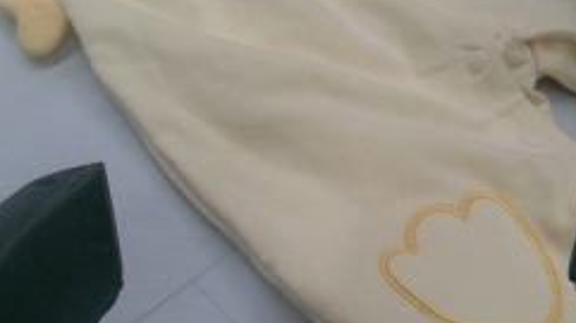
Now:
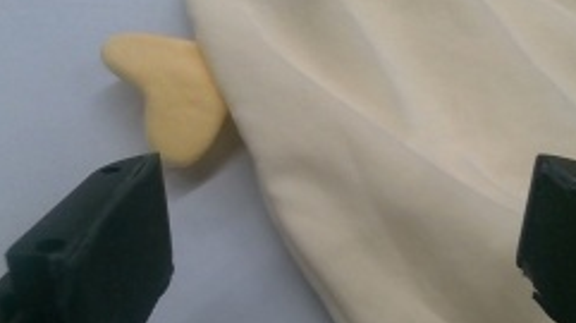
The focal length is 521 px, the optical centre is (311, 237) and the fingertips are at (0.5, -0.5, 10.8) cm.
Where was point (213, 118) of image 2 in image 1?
[60, 23]
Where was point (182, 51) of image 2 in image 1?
out of view
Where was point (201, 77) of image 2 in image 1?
[52, 2]
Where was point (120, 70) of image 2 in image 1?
[0, 6]
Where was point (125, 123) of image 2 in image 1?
[3, 35]
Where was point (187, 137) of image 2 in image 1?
[44, 36]
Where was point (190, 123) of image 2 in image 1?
[45, 28]
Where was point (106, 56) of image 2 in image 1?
out of view
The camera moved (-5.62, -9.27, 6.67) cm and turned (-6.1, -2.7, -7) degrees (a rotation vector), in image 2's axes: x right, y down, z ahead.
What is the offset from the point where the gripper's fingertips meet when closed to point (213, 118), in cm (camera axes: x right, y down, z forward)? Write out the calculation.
In image 1: (60, 23)
Lens distortion: small
Corrected for the turn = (60, 23) rotated by (6.1, 2.7, 7) degrees = (109, -69)
Parallax in y = -69 - 118 = -187 px
Pixels from centre = -69 - 237 = -306 px
Depth = (focal length · move down - pixels from centre · move ahead) / parallax = (521 · (-9.27) - (-306) · 6.67) / (-187) = (-4829.67 - (-2041.02)) / (-187) = -2788.65 / (-187) = 14.9 cm
Right of the camera = (x - centre x) · depth / focal length = (213 - 311) · 14.9 / 521 = -2.8 cm
Down from the camera = (y - centre y) · depth / focal length = (118 - 237) · 14.9 / 521 = -3.4 cm
From the fingertips = (right, down, depth) - fingertips = (-2.8, -3.4, 14.9) - (0.5, -0.5, 10.8) = (-3.3, -2.9, 4.1) cm
Would closing now pinch that exact spot? no
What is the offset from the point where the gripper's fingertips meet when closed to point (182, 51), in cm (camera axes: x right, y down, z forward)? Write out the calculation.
In image 1: out of view, so can't triangulate
Depth by eye ≈ 15.5 cm
Right of the camera = (x - centre x) · depth / focal length = (182 - 311) · 15.5 / 521 = -3.8 cm
Down from the camera = (y - centre y) · depth / focal length = (51 - 237) · 15.5 / 521 = -5.5 cm
From the fingertips = (right, down, depth) - fingertips = (-3.8, -5.5, 15.5) - (0.5, -0.5, 10.8) = (-4.3, -5.0, 4.7) cm
Would closing now pinch that exact spot? no
